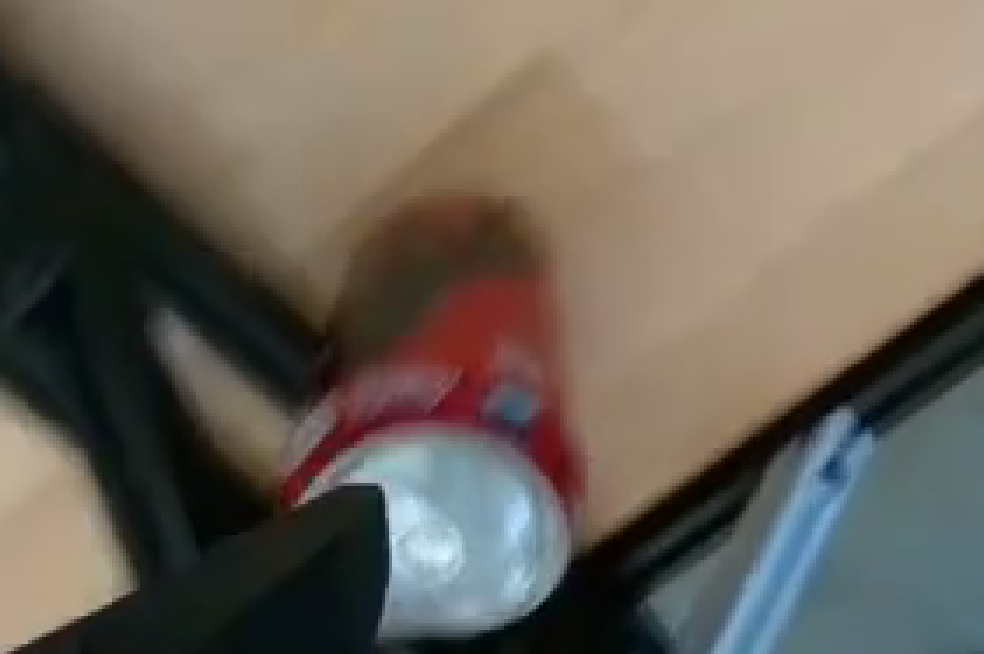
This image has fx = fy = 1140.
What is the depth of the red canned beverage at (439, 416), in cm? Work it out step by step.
Real span ~ 5.8 cm
Edges: (302, 416), (569, 416)
Span in pixels = 569 - 302 = 267 px
Distance from the camera = focal length * real span / span in pixels = 1140 * 5.8 / 267 = 24.8 cm
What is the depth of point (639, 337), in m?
0.366
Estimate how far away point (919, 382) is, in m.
0.378
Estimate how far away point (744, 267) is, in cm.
35.7
